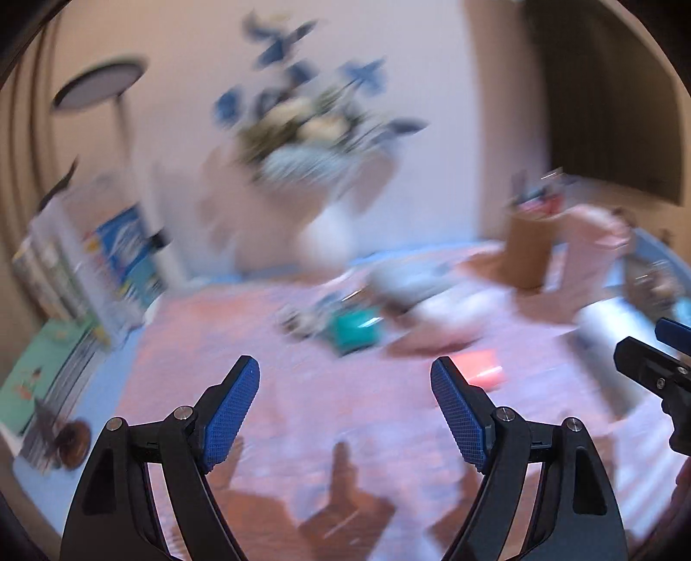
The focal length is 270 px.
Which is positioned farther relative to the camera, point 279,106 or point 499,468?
point 279,106

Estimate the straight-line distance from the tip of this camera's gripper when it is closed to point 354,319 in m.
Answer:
0.156

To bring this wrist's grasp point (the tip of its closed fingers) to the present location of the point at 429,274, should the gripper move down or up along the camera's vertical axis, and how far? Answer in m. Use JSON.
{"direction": "up", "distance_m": 0.052}

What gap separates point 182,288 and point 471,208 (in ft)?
1.920

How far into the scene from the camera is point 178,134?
0.351 meters

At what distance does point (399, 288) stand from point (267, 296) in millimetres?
208

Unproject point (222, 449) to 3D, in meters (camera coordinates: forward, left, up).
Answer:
(0.069, 0.039, -0.053)

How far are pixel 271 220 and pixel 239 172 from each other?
0.353 ft

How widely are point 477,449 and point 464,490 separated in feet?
0.481

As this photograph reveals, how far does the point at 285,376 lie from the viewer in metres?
0.274

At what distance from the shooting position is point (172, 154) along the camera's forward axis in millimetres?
370

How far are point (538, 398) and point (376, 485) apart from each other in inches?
6.92

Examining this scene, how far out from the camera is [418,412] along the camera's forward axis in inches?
8.56

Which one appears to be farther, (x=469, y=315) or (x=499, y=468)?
(x=469, y=315)

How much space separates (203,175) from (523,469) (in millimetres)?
528

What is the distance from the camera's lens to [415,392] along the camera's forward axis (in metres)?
0.236

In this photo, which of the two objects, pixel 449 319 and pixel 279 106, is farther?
pixel 279 106

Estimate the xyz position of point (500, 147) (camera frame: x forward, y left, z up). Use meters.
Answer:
(0.394, -0.304, 0.273)

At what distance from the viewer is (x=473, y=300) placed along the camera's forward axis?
237mm

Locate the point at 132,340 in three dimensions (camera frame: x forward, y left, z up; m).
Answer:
(0.375, 0.391, -0.096)

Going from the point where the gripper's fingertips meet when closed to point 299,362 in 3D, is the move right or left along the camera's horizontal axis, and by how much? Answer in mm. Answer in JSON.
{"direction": "left", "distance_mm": 48}

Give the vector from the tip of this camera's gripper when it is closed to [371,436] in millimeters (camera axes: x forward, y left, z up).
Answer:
(75, -25, -93)

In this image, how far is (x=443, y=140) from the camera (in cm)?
39.2

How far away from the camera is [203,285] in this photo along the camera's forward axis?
451mm

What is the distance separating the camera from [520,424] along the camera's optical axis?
60 millimetres

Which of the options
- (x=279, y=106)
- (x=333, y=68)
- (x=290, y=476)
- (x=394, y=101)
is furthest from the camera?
(x=394, y=101)

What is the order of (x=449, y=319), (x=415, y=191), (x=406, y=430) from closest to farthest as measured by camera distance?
1. (x=406, y=430)
2. (x=449, y=319)
3. (x=415, y=191)
